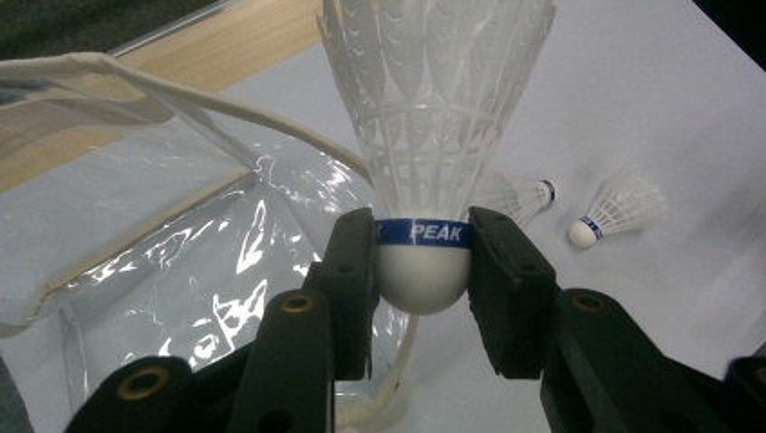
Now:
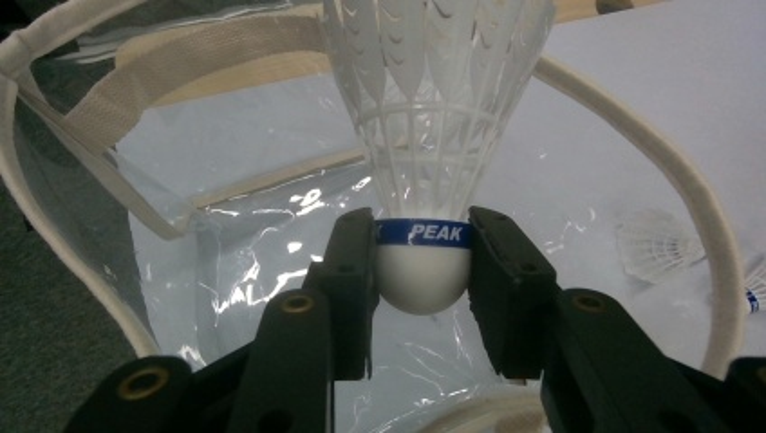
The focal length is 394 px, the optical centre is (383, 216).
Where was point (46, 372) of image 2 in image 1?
out of view
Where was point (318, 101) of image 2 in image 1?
[158, 151]
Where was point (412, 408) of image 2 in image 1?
hidden
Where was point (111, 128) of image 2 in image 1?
out of view
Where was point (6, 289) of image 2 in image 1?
out of view
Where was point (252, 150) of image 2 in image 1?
[101, 217]
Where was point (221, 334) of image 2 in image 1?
hidden
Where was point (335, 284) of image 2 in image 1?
on the gripper
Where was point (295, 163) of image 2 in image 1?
[147, 217]
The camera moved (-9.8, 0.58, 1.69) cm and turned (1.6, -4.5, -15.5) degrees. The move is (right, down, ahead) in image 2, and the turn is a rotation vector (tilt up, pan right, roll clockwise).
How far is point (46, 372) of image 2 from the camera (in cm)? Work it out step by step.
Same point in image 1: out of view, so can't triangulate
Depth ≈ 96.5 cm
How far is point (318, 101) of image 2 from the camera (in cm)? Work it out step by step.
Same point in image 1: (158, 151)
Lens distortion: small
Corrected for the turn = (158, 151) rotated by (-1.6, 4.5, 15.5) degrees = (221, 113)
Disparity in x = 221 − 318 = -97 px
Pixels from centre = 221 − 383 = -162 px
Depth = (focal length × move right − pixels from centre × move ahead) ÷ disparity = (394 × (-9.8) − (-162) × 1.69) ÷ (-97) = (-3861.2 − (-273.78)) ÷ (-97) = -3587.42 ÷ (-97) = 37.0 cm
